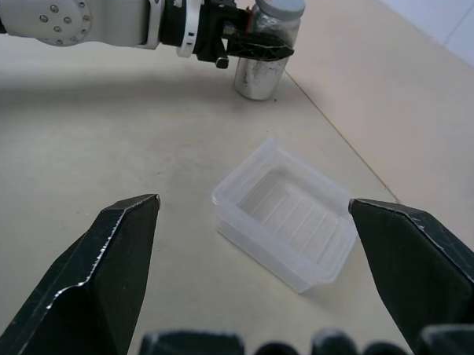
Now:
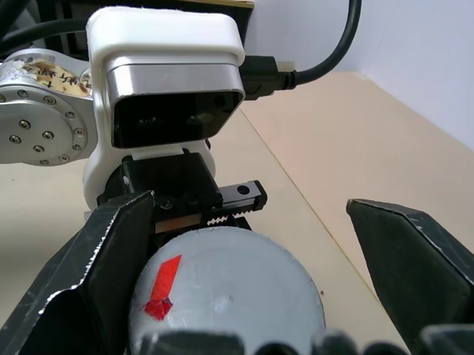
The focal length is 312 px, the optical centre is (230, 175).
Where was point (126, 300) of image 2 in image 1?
on the gripper
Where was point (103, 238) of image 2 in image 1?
on the gripper
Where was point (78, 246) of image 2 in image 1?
on the gripper
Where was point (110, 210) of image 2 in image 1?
on the gripper
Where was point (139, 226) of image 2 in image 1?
on the gripper
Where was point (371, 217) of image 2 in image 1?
on the gripper
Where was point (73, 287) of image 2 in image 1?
on the gripper
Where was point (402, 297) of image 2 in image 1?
on the gripper
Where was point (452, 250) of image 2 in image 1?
on the gripper
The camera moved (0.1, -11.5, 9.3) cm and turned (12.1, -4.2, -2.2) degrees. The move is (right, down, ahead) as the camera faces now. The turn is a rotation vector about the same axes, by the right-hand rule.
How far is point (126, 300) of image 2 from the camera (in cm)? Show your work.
Match in image 1: it moves with the camera, so can't triangulate
Depth by eye ≈ 7.0 cm
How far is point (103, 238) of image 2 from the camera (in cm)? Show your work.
Match in image 1: it moves with the camera, so can't triangulate
Depth by eye ≈ 6.5 cm
